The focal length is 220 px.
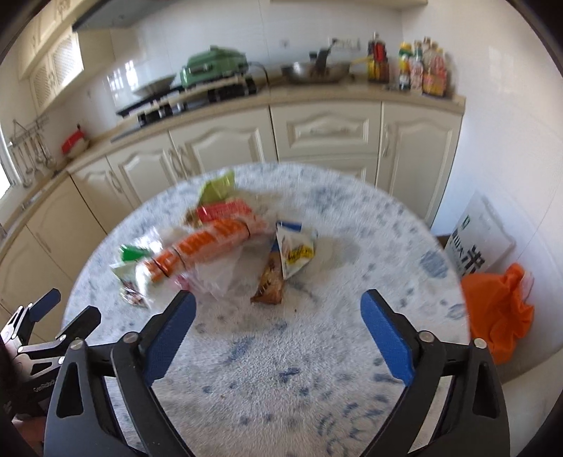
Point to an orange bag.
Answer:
(499, 309)

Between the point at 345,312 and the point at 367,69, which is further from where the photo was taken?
the point at 367,69

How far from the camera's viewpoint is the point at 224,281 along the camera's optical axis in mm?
203

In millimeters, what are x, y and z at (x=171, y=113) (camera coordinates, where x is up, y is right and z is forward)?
(501, -448, 751)

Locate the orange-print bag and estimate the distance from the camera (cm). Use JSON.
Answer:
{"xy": [207, 246], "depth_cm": 20.2}

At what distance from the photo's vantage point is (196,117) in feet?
2.206

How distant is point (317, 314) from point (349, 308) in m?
0.031

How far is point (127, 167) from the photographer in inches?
32.02

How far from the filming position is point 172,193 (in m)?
0.398

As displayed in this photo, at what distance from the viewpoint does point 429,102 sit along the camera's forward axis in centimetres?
56.1

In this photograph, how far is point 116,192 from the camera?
91.8 cm

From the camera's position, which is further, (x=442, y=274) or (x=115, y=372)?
(x=442, y=274)

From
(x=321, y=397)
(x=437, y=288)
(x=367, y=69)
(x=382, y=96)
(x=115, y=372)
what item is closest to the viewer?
(x=115, y=372)

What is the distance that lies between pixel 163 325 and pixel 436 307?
0.744ft

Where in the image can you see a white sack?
(478, 242)

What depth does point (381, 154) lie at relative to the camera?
2.459 ft

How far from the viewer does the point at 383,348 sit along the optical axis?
0.255 ft

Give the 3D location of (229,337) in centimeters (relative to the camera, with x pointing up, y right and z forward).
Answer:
(-9.9, -4.3, 18.4)

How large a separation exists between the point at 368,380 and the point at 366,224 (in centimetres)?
18.7

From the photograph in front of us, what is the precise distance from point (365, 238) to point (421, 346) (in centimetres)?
19.6

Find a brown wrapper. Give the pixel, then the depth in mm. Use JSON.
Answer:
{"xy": [271, 284], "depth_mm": 207}

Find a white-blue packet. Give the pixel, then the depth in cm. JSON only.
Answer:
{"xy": [295, 249], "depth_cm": 23.1}
